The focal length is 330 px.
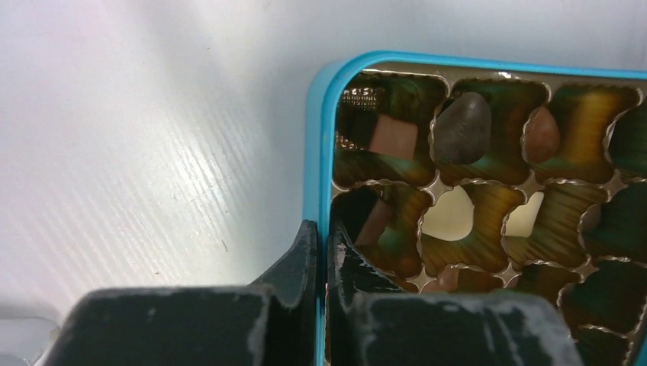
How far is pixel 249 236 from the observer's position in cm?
17.6

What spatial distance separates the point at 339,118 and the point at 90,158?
11.6 cm

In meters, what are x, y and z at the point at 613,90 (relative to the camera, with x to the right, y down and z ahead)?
(0.123, -0.040, 0.141)

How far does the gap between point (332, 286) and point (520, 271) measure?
0.484 ft

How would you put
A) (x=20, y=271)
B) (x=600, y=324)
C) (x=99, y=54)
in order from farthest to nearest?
(x=600, y=324) > (x=20, y=271) > (x=99, y=54)

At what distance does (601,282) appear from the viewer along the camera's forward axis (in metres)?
0.18

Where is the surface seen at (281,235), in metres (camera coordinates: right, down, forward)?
(-0.026, 0.028, 0.179)

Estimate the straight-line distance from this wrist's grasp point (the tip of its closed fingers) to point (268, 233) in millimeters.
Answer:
42

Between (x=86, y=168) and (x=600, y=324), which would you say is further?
(x=600, y=324)

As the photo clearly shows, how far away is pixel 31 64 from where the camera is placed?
135 mm

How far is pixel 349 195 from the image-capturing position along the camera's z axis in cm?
15.1

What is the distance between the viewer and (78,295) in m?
0.17

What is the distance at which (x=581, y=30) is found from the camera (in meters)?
0.17

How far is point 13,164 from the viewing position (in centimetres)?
14.5

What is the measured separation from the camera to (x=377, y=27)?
15.5 cm

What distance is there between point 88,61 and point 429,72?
140 millimetres

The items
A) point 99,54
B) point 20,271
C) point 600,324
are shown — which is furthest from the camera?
point 600,324

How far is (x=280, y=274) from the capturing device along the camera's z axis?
85 millimetres

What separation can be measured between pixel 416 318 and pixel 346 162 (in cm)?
11.8

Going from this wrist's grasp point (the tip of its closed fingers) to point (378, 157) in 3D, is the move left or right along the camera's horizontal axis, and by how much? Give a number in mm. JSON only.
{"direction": "right", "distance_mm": 23}

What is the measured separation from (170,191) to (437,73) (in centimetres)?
13.2

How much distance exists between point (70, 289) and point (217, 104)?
0.12 m

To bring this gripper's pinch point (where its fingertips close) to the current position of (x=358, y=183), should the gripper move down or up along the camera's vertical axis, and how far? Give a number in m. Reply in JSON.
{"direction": "up", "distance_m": 0.019}

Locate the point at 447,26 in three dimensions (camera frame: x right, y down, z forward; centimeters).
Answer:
(5.8, -7.7, 16.1)

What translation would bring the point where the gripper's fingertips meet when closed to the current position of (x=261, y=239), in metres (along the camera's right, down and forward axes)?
(-0.034, 0.011, 0.028)

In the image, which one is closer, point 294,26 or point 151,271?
point 294,26

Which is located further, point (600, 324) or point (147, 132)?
point (600, 324)
